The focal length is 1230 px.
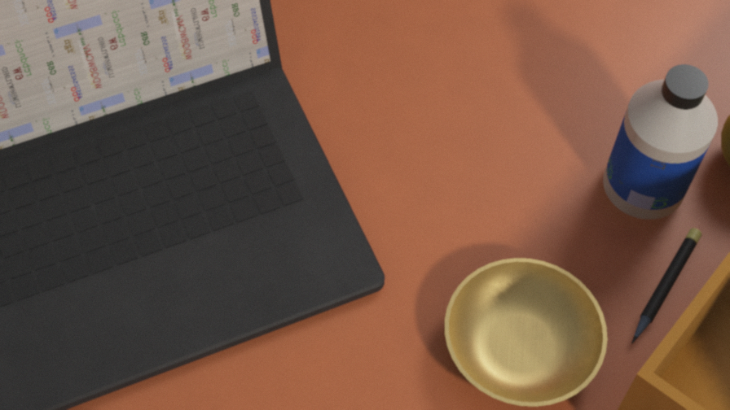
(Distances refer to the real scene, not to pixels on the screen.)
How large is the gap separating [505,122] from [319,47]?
170mm

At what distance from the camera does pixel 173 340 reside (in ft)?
2.91

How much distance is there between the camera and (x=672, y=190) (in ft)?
3.04

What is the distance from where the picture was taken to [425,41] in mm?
1047

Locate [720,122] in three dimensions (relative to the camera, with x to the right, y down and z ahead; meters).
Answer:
(0.292, -0.068, 1.011)

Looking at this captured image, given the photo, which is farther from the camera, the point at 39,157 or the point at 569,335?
the point at 39,157

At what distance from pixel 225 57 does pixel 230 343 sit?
0.784 ft

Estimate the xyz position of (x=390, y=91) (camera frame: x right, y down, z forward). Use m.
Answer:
(0.021, -0.094, 1.019)

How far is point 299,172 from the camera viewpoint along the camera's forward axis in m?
0.96

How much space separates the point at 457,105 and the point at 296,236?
0.606 feet

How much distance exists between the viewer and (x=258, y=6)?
0.97m

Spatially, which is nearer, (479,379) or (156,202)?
(479,379)

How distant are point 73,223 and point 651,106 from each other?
43.7 centimetres

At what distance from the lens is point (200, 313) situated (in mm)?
898

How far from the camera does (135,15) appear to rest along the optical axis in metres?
0.93

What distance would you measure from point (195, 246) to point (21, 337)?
141 millimetres

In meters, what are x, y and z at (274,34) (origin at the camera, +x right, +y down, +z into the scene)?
(-0.073, -0.137, 0.992)

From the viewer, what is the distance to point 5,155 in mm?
962

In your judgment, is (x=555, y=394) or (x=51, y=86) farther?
(x=51, y=86)

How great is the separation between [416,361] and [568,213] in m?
0.17

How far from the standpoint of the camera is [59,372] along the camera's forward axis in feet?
2.86
